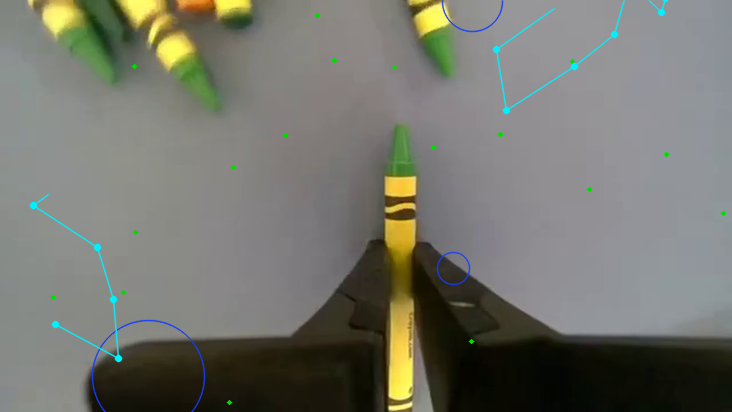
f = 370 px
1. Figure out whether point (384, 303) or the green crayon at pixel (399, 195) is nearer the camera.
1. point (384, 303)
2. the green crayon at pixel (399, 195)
1. point (384, 303)
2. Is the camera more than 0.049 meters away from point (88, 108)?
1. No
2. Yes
2. Yes
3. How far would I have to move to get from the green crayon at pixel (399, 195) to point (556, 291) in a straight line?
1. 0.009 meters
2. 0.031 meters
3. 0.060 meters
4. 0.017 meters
3. 0.060 meters
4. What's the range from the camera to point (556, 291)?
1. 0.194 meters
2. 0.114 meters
2. 0.114 meters
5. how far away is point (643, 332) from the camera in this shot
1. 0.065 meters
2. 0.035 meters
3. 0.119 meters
3. 0.119 meters
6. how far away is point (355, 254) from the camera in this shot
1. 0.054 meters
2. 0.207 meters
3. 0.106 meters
3. 0.106 meters
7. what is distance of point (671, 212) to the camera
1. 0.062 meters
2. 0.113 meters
2. 0.113 meters
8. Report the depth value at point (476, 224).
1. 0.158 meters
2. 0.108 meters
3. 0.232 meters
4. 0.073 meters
2. 0.108 meters
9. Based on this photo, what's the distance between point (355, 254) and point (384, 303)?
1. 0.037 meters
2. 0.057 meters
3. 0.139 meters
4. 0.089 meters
1. 0.037 meters
